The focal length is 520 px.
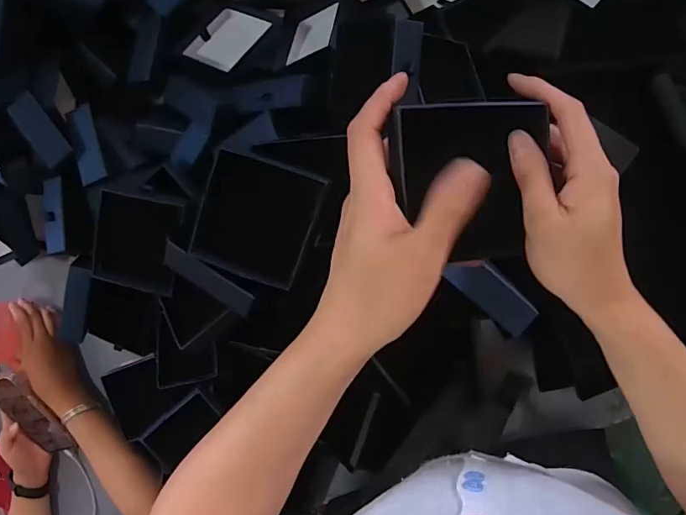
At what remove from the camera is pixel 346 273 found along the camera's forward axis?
26.2cm

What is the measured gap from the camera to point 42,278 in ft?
2.038

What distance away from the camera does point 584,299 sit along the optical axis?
0.272m

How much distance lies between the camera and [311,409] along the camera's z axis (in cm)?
28.1

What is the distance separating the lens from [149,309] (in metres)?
0.591

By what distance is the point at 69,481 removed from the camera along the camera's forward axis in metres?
0.645

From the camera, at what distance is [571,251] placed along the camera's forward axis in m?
0.262

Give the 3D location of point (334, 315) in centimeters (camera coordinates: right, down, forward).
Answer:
(-0.4, 2.9, 26.1)

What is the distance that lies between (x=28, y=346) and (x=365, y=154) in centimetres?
52.9

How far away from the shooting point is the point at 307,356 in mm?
266

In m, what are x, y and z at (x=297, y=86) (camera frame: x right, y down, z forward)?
(-0.044, -0.155, 0.455)

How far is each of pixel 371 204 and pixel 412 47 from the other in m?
0.208

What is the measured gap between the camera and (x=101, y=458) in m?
0.568

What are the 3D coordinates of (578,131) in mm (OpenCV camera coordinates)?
(126, -72, 259)
